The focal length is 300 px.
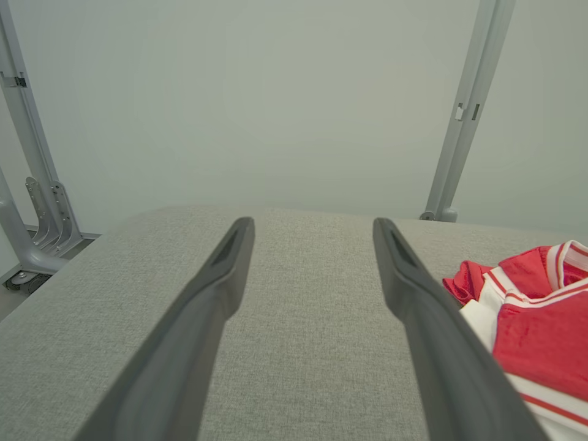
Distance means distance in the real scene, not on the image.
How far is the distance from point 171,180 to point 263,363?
63.8 centimetres

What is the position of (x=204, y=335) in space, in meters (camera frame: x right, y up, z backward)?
(-0.020, -0.026, -0.069)

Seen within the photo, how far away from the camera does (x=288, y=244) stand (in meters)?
0.364

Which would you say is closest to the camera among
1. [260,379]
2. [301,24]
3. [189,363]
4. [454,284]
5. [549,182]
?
[189,363]

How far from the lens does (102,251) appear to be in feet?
1.190

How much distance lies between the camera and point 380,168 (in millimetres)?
693

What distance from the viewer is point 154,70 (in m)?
0.634

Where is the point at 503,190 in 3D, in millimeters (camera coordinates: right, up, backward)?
(508, 74, -701)

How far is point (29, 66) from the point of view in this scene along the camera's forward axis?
649mm

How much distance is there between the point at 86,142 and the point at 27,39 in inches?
9.36

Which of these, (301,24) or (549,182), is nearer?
(301,24)

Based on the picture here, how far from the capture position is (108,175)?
771mm

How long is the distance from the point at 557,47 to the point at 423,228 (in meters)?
0.507

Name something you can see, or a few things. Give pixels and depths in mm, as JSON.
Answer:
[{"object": "garment", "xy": [587, 331], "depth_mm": 172}]

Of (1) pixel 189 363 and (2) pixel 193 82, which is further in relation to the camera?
(2) pixel 193 82

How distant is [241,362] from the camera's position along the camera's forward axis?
230 millimetres

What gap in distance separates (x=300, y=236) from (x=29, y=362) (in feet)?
0.904

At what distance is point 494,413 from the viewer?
0.050 metres
